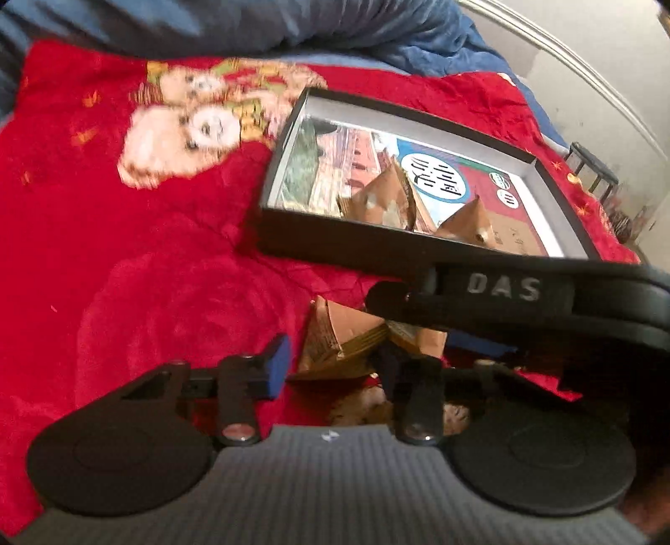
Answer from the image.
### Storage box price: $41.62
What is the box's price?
$41.62

### What distance is the black tray seen at column 335, row 243 from the camera at (inches)?
The depth at the black tray seen at column 335, row 243 is 7.5 inches.

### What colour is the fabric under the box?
Bright red

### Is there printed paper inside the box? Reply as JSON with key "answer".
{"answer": "yes"}

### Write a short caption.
A gripper holds a folded brown paper piece near an open box on a bed.

